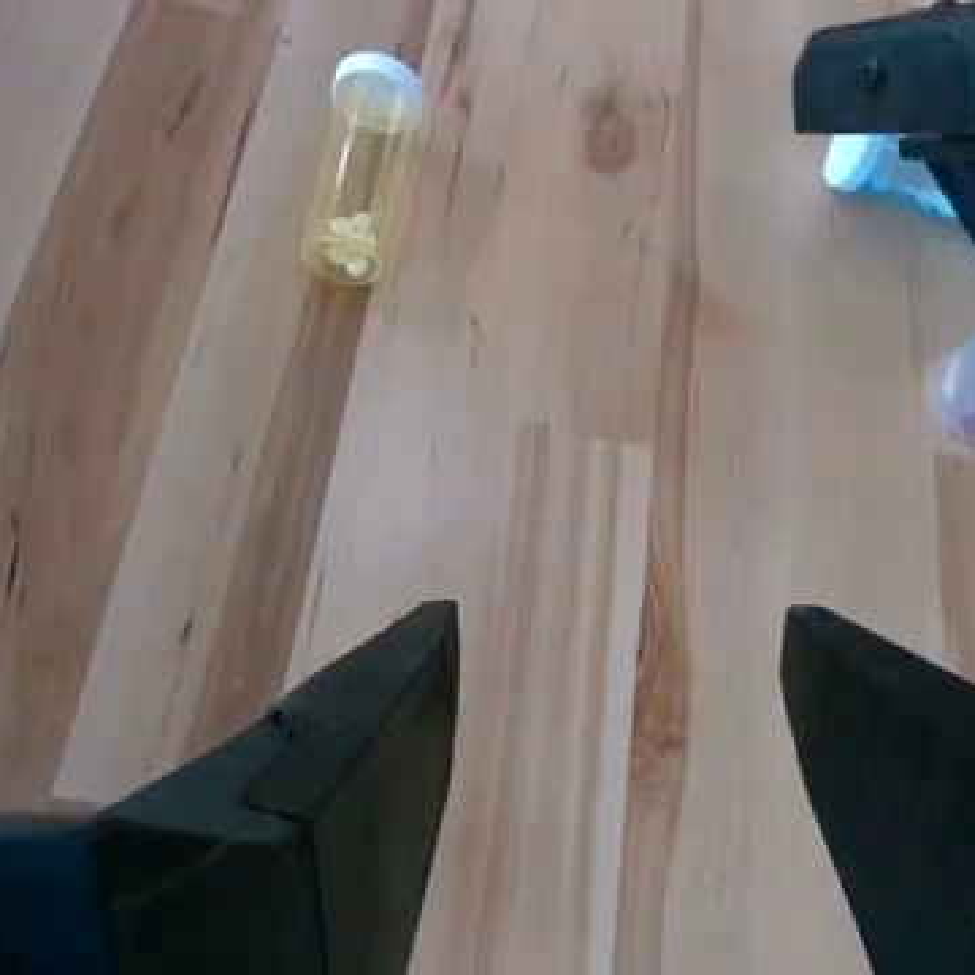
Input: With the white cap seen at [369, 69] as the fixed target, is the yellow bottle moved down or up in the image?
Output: up
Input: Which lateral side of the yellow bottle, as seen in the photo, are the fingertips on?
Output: right
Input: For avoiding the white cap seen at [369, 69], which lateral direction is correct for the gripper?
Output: right
